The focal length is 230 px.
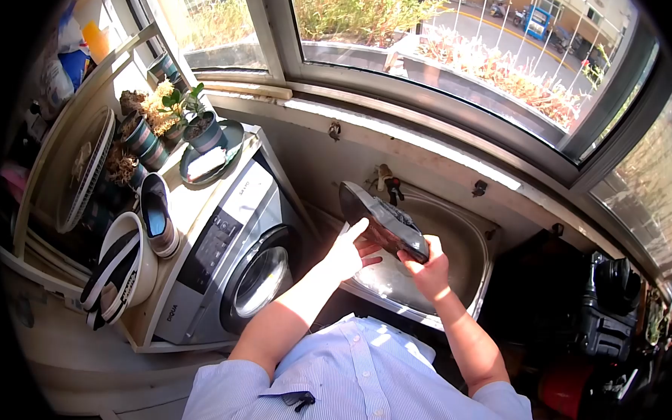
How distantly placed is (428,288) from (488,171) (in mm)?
264

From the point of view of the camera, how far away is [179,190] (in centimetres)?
51.8

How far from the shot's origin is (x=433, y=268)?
0.372 metres

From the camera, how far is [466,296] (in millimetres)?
618

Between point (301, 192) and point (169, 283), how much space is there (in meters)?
0.913

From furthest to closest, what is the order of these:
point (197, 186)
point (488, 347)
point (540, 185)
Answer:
point (197, 186) → point (540, 185) → point (488, 347)

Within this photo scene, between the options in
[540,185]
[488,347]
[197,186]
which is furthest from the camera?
[197,186]

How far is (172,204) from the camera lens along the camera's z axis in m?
0.504

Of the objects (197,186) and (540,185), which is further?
(197,186)

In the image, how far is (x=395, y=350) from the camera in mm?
306

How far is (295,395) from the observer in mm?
187

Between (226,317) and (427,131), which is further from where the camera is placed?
(226,317)

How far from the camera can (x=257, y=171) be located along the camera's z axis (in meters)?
0.625

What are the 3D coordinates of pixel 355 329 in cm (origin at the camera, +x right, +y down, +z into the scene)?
(3.0, 19.8, 35.0)

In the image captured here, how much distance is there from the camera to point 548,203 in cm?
34.4

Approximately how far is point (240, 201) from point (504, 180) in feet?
2.116

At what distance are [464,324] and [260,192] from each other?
1.962 feet

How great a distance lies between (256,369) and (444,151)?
0.502 meters

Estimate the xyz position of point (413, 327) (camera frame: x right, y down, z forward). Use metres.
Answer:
(0.435, 0.672, 1.156)

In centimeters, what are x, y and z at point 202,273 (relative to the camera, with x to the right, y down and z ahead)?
(-36.6, 16.8, 54.0)

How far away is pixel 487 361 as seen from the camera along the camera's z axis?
27.8cm

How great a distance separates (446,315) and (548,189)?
1.201 ft
